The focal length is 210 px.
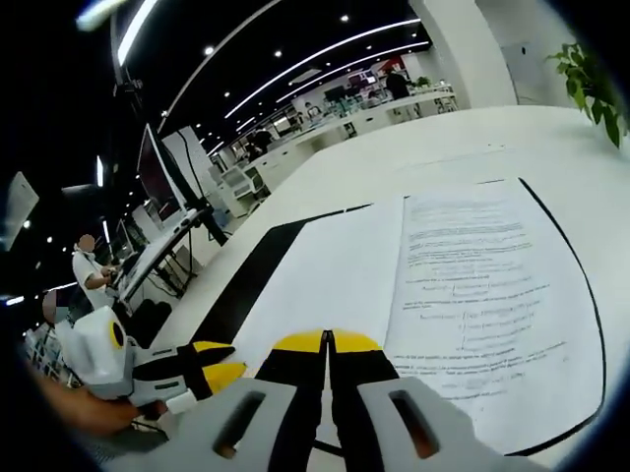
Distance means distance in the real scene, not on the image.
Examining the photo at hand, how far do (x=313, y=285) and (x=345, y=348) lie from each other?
14.9 cm

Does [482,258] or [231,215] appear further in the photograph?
[231,215]

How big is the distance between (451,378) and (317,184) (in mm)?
523

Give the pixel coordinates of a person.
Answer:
(90, 260)

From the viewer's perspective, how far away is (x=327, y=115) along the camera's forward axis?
4.820 metres

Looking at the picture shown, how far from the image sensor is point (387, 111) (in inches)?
70.34

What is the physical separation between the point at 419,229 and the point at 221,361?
272mm

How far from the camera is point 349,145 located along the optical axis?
0.817 m

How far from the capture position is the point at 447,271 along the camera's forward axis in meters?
0.154

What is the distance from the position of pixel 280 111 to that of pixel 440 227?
630.1cm

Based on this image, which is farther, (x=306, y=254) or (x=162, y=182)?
(x=162, y=182)

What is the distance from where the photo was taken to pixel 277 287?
26.3 centimetres

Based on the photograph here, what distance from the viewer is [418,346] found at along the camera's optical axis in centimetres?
11.9

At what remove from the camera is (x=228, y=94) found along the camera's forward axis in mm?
3559

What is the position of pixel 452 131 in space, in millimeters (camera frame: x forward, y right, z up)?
(455, 374, 319)

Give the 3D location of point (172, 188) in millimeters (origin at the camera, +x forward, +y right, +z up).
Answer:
(350, -321, 113)

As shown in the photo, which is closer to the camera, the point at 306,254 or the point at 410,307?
the point at 410,307

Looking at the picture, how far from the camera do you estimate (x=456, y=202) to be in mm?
215
